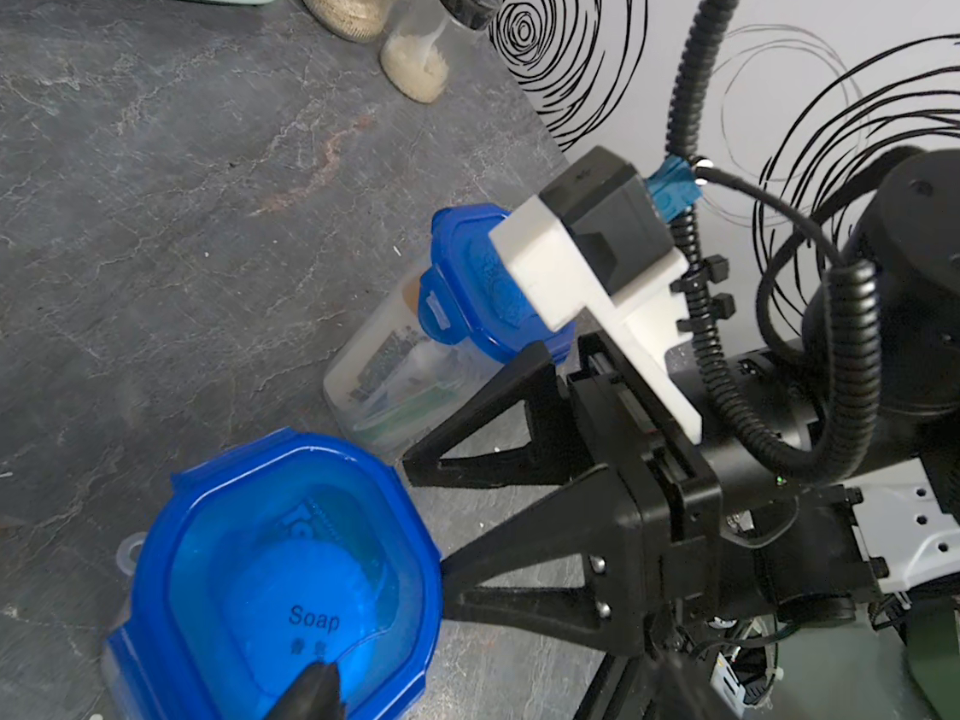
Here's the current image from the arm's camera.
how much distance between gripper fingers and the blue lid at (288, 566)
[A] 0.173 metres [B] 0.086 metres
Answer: [B] 0.086 metres
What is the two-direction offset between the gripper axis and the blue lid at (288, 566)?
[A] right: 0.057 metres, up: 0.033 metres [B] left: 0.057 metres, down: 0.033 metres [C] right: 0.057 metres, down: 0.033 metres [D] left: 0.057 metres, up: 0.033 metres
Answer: [B] left: 0.057 metres, down: 0.033 metres
